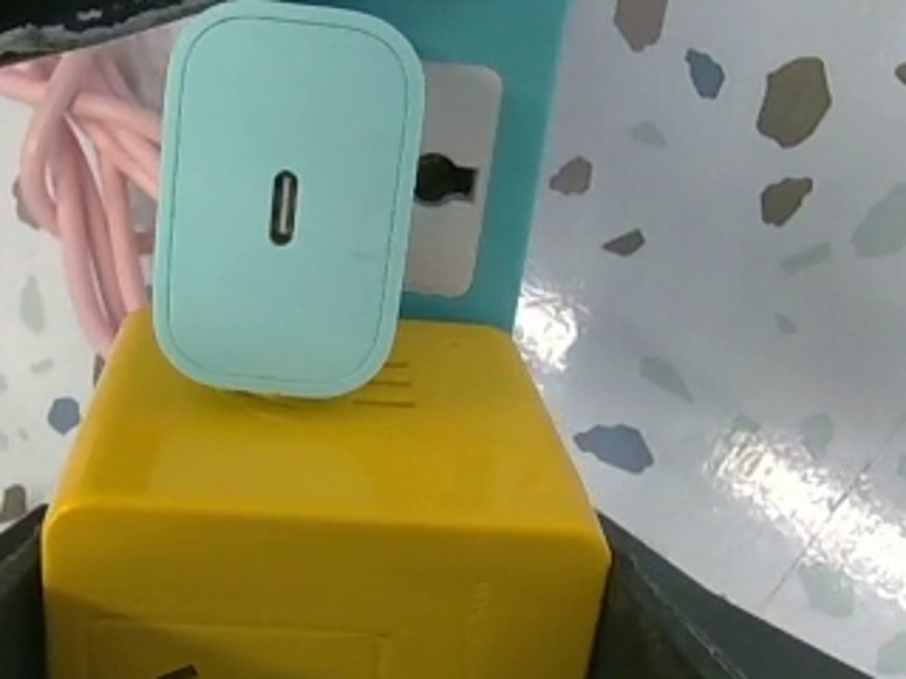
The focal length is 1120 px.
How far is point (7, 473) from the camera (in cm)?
39.2
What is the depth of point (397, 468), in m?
0.12
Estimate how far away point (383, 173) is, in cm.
12.2
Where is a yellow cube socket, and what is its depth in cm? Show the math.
Pixel: (327, 606)
Edges: (49, 612), (592, 633)
Apparent span = √((592 - 49)² + (633 - 612)²) = 543 px
Physical span ≈ 5.7 cm
Distance = focal length × physical span / apparent span = 1120 × 5.7 / 543 = 11.8 cm
